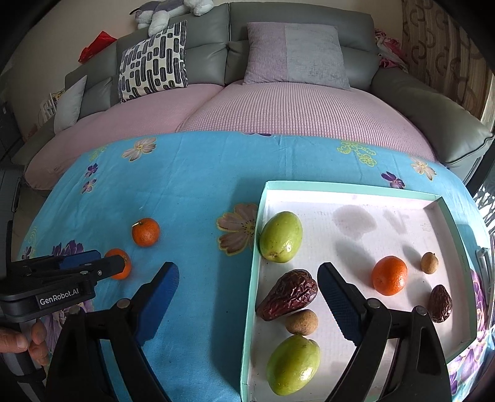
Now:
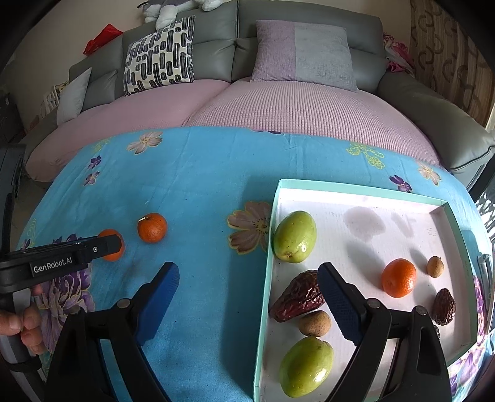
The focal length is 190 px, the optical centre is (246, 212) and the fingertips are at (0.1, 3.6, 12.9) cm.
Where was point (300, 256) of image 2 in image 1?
[285, 256]
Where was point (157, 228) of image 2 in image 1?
[150, 233]
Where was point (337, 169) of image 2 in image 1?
[328, 168]
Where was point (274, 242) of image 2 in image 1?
[260, 242]
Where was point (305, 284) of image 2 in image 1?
[290, 284]
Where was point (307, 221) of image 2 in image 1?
[292, 222]
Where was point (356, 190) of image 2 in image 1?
[346, 189]
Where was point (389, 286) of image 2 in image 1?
[379, 283]
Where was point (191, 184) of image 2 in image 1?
[184, 188]
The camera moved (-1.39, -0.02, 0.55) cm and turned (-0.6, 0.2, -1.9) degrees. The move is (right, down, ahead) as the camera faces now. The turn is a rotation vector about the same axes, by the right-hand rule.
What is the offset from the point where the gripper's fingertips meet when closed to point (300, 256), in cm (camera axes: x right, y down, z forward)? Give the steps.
In image 1: (285, 256)
Lens distortion: too large to triangulate
Depth ≈ 15.7 cm
Right of the camera ≈ 4.7 cm
Down from the camera ≈ 3.8 cm
Offset = (right, down, depth) − fingertips = (4.7, 3.8, 15.7) − (0.1, 3.6, 12.9) = (4.6, 0.2, 2.8) cm
Is that point where the fingertips would close? no
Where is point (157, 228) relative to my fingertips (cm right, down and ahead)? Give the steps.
In image 1: (150, 233)
Lens distortion: small
Corrected for the turn = (150, 233) rotated by (0.6, -0.2, 1.9) degrees = (149, 228)
Shift in x = 149 − 157 = -8 px, too small to triangulate
Depth ≈ 19.2 cm
Right of the camera ≈ -9.8 cm
Down from the camera ≈ 1.8 cm
Offset = (right, down, depth) − fingertips = (-9.8, 1.8, 19.2) − (0.1, 3.6, 12.9) = (-9.9, -1.8, 6.3) cm
Is that point where the fingertips would close? no
